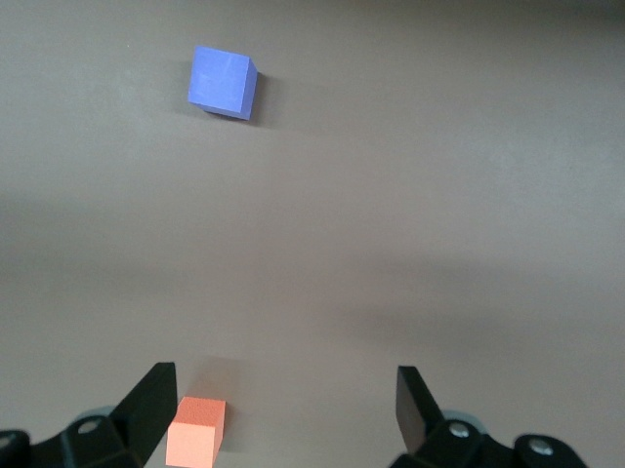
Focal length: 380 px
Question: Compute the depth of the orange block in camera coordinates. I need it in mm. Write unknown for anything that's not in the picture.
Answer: Approx. 480 mm

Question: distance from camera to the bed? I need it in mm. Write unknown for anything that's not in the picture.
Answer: unknown

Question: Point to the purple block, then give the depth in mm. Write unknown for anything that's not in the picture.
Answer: column 224, row 82, 405 mm

